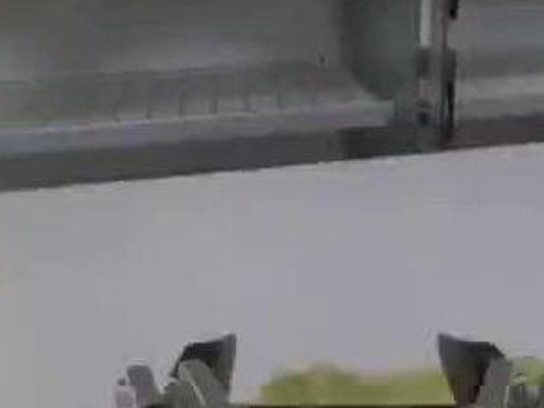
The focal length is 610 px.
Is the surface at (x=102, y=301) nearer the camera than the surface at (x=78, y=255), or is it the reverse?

The surface at (x=102, y=301).

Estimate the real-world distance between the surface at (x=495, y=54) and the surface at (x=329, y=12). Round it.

That's roughly 41 cm.

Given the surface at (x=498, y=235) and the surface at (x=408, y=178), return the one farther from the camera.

The surface at (x=408, y=178).

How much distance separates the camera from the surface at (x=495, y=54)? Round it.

141 cm.

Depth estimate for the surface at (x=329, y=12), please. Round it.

135 cm from the camera.

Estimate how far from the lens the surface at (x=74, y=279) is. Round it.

Roughly 39 cm from the viewpoint.

